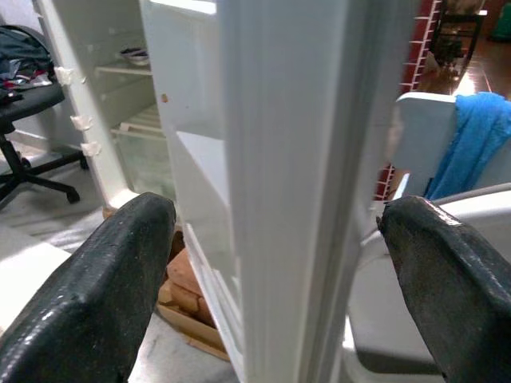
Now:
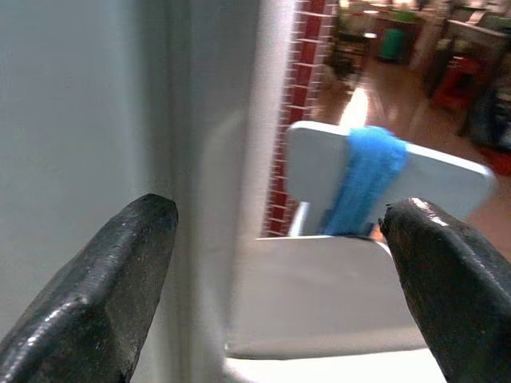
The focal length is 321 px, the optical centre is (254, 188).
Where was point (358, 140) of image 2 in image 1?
[468, 106]
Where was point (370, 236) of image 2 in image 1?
hidden
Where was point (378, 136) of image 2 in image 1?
[489, 99]
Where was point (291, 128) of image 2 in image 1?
[399, 98]
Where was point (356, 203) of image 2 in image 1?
[463, 169]
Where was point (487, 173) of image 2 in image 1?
out of view
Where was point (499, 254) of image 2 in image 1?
on the gripper
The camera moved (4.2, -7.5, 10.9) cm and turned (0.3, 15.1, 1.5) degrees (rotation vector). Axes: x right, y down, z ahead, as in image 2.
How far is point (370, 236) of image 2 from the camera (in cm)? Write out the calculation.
Match in image 1: hidden, so can't triangulate
Depth ≈ 67.1 cm
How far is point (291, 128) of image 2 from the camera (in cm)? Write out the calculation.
Match in image 1: (399, 98)
Lens distortion: small
Corrected for the turn = (399, 98) rotated by (-0.3, -15.1, -1.5) degrees = (304, 104)
Disparity in y = 104 - 128 = -24 px
Pixels from centre = 104 - 188 = -84 px
Depth = (focal length · move down - pixels from centre · move ahead) / disparity = (321 · (-7.5) - (-84) · 10.9) / (-24) = (-2407.5 - (-915.6)) / (-24) = -1491.9 / (-24) = 62.2 cm
